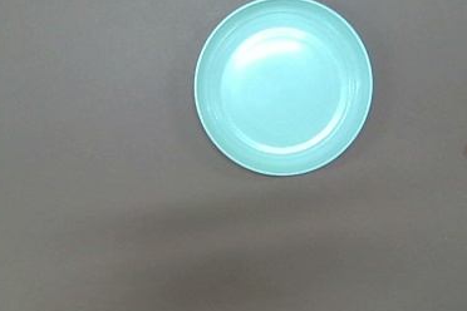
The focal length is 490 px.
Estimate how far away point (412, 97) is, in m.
0.57
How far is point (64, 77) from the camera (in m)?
0.56
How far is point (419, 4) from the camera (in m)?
0.55
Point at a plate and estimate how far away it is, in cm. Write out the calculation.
Location: (283, 72)
Edges: (195, 85), (372, 85)
Size in pixels = 372 - 195 = 177 px
Real size ~ 19.6 cm
Distance from the camera = focal length * real size / size in pixels = 490 * 19.6 / 177 = 54.3 cm
